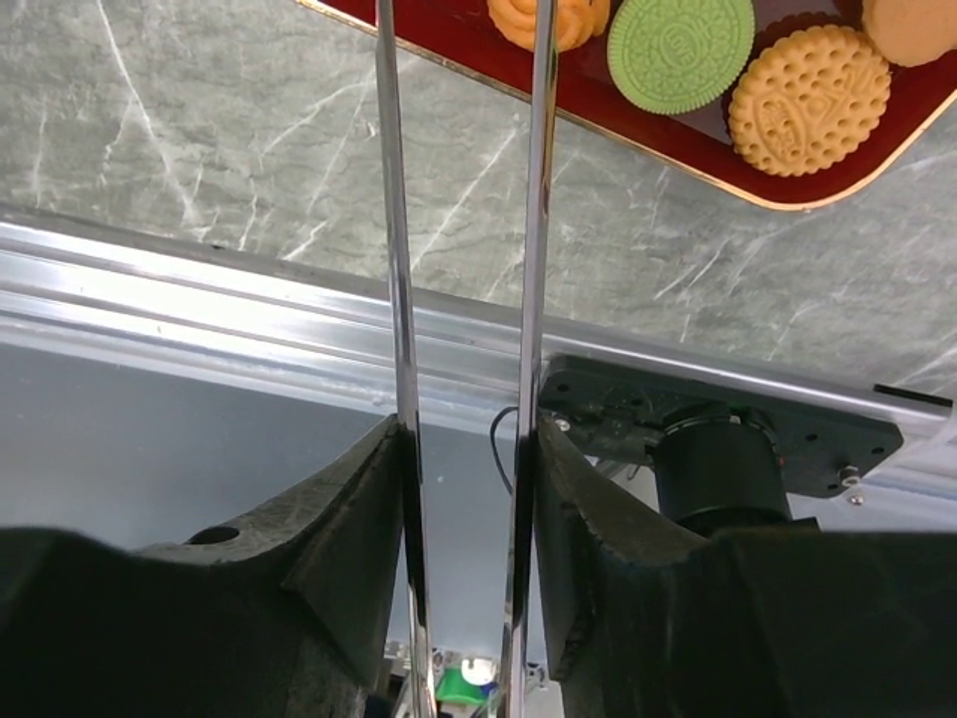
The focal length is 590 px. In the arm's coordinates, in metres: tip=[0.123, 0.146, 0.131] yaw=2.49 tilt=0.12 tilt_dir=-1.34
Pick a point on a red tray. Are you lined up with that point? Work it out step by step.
Red tray: pixel (453, 33)
Where the gripper would land: (508, 183)
Gap right in the image ~ -0.018 m
Gap up in the image ~ 0.058 m
Image right, in the arm's axes = (cos(yaw), sin(yaw)) = (cos(2.49), sin(2.49)) = (-0.795, 0.606)
Image up, in the arm's axes = (-sin(yaw), cos(yaw)) = (-0.606, -0.795)
Move = gap right * image right + gap up * image up = -0.018 * (-0.795, 0.606) + 0.058 * (-0.606, -0.795) = (-0.021, -0.057) m
Goal = tip + move = (0.123, 0.146) + (-0.021, -0.057) = (0.102, 0.089) m
Length of the move = sqrt((-0.021)**2 + (-0.057)**2) = 0.061 m
Lined up (within 0.02 m)? 0.061 >= 0.02, so no
